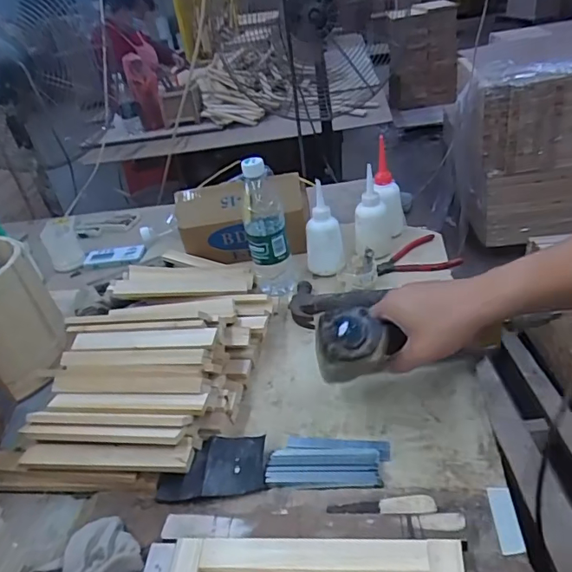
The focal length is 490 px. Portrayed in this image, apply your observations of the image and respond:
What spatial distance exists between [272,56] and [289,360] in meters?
1.790

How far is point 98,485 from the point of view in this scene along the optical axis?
55.9 cm

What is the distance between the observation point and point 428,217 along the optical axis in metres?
2.286

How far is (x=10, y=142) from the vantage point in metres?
1.272

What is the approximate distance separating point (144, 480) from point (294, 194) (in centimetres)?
53.8

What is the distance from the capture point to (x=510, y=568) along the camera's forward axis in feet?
1.360

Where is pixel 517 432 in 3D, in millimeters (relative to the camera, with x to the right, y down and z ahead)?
(573, 363, 1220)

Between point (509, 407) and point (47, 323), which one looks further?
point (509, 407)

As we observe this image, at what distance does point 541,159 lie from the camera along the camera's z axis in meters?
1.765

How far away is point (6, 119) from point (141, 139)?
738 mm

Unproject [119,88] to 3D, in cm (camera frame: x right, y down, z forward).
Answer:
(-63.7, -75.2, 188.4)

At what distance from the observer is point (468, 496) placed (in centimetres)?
47.7

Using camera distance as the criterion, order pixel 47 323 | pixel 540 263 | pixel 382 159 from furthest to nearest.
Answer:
pixel 382 159, pixel 47 323, pixel 540 263

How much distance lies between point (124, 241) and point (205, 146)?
706 mm

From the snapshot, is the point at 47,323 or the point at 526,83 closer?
the point at 47,323

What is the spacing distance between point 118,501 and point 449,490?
35.4 cm

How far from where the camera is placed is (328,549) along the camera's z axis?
1.436ft

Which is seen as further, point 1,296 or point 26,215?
point 26,215

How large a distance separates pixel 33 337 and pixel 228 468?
1.302 ft

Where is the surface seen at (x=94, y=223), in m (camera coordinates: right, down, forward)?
(-0.456, -0.150, 1.179)

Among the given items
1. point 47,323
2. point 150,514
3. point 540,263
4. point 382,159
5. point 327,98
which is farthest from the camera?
point 327,98

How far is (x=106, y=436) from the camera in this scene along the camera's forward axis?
557mm

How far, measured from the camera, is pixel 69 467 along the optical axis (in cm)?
55.1
